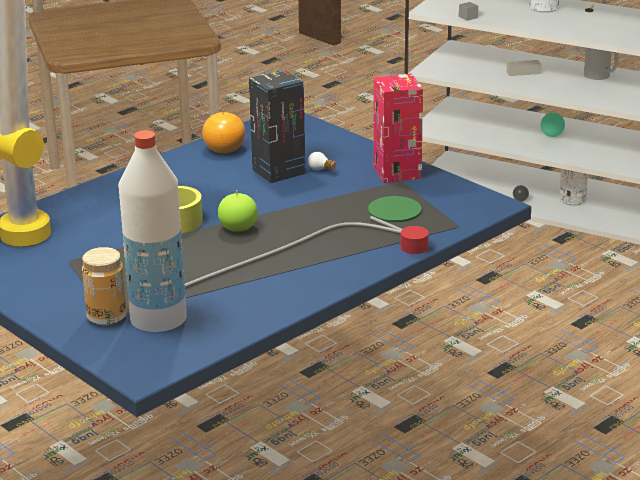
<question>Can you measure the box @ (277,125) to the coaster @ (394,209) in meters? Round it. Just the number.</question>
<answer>0.3</answer>
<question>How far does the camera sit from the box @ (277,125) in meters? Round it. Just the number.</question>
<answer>2.7</answer>
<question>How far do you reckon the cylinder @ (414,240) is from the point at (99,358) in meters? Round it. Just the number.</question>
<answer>0.6</answer>
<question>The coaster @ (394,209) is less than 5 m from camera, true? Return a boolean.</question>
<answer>true</answer>
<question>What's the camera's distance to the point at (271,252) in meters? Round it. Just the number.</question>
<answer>2.5</answer>
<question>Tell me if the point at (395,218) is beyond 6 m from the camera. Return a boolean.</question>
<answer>false</answer>
